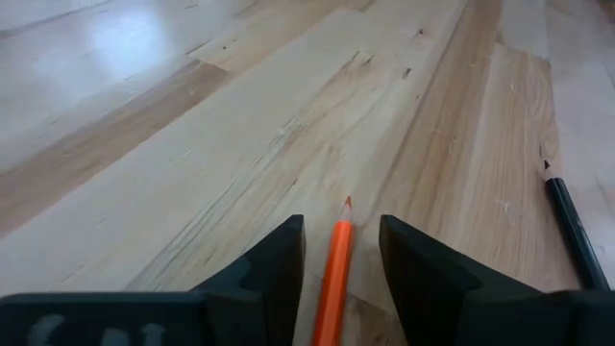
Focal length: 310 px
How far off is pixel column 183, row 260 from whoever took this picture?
approximately 10 centimeters
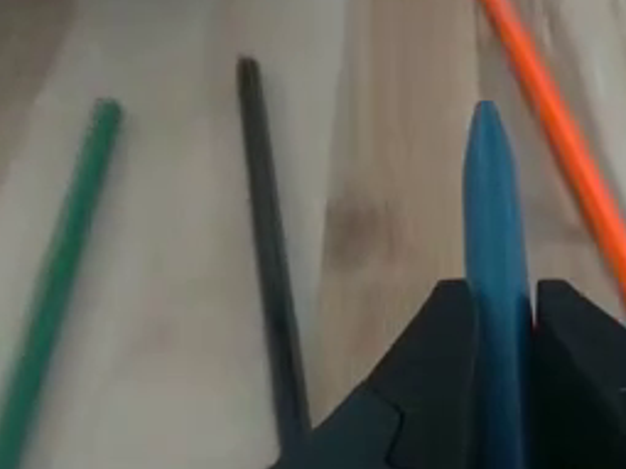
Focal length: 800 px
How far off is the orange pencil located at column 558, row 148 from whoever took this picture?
approximately 22 centimeters
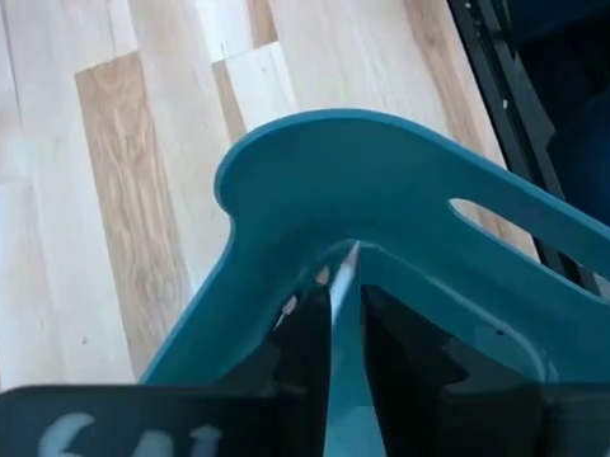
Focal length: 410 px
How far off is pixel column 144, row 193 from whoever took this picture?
approximately 25 centimeters
